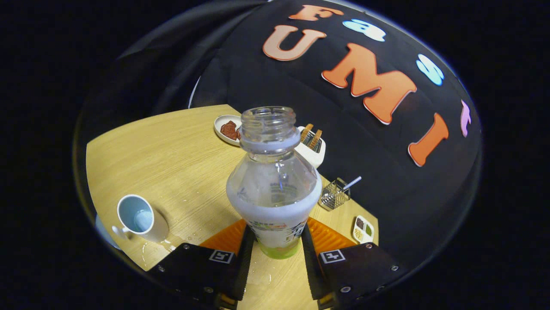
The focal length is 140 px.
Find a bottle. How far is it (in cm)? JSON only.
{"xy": [273, 181], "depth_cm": 7.7}
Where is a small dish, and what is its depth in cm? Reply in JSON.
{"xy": [222, 119], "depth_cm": 58.3}
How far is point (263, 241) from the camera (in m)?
0.113
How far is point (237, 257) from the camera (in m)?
0.070
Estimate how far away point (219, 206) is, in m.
0.311
